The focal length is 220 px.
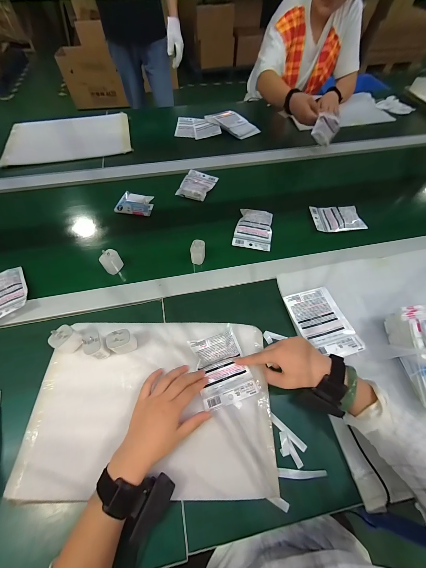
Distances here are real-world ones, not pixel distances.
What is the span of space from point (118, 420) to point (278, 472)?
0.875 feet

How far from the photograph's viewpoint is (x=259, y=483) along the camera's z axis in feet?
1.116

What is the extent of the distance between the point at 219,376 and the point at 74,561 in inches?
10.92

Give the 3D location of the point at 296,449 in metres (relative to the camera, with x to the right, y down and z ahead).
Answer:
(0.136, 0.269, 0.365)

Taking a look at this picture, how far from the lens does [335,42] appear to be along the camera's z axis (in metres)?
0.897

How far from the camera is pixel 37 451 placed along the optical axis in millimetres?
347

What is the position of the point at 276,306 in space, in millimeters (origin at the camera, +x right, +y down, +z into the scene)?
(139, 50, 488)

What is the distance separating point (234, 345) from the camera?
420 mm

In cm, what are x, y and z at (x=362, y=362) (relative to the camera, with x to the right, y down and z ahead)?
(28.3, 14.9, 42.4)

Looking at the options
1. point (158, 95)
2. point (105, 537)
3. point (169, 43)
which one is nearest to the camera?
point (105, 537)

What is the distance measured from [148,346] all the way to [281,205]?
36.21 inches

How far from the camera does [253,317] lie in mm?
483

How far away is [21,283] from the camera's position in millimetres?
502

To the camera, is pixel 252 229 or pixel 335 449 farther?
pixel 252 229

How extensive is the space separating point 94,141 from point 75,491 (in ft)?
2.950

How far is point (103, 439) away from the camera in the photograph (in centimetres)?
35.8

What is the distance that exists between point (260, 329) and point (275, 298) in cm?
7.9

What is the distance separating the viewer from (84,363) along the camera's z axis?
40.9 cm

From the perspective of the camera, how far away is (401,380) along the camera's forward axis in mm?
412

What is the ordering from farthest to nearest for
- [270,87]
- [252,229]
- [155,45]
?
1. [155,45]
2. [270,87]
3. [252,229]

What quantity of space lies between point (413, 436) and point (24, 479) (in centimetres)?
56.0

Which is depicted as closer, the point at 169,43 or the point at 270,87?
the point at 270,87

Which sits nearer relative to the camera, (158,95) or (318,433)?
(318,433)
